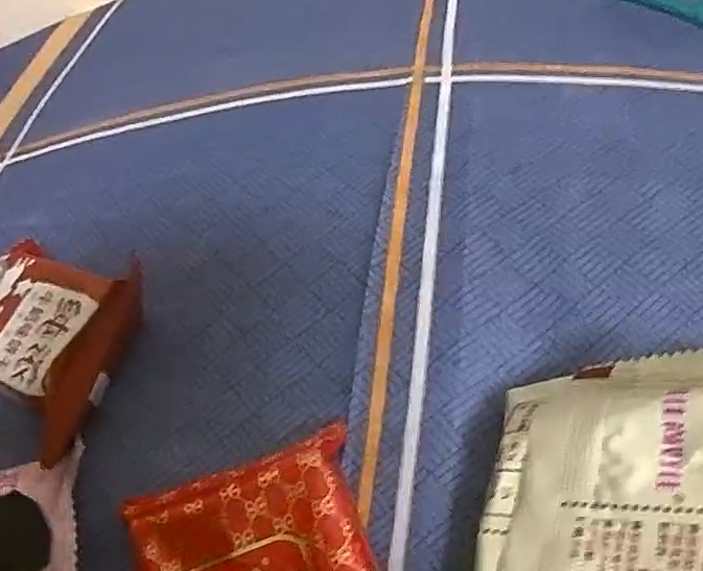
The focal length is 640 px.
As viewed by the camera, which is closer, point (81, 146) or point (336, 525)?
point (336, 525)

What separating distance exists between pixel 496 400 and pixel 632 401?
0.04 m

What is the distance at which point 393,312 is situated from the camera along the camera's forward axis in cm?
16.5

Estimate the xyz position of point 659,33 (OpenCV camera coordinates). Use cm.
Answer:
(11.8, -10.7, 22.1)

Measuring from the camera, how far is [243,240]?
0.639ft

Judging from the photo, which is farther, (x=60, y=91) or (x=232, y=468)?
(x=60, y=91)

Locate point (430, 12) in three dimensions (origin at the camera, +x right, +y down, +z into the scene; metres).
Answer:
(0.033, -0.118, 0.255)

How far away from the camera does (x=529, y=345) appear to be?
5.96 inches

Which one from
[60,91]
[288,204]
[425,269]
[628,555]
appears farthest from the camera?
[60,91]

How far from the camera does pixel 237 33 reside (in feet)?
0.92

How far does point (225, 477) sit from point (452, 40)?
0.18 m

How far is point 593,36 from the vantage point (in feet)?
0.74

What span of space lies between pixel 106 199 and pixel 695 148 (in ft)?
0.66

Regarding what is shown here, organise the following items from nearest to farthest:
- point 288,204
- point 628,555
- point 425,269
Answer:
1. point 628,555
2. point 425,269
3. point 288,204

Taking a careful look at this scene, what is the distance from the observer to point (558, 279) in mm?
160

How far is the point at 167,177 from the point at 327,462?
0.13 metres

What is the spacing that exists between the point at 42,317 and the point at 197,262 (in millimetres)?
50

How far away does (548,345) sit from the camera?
0.493 feet

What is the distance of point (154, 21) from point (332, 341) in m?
0.25

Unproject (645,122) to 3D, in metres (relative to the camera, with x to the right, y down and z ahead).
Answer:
(0.092, -0.058, 0.189)

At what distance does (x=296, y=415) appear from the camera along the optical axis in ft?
0.51

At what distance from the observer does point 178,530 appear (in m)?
0.14

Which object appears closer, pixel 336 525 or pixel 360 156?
pixel 336 525
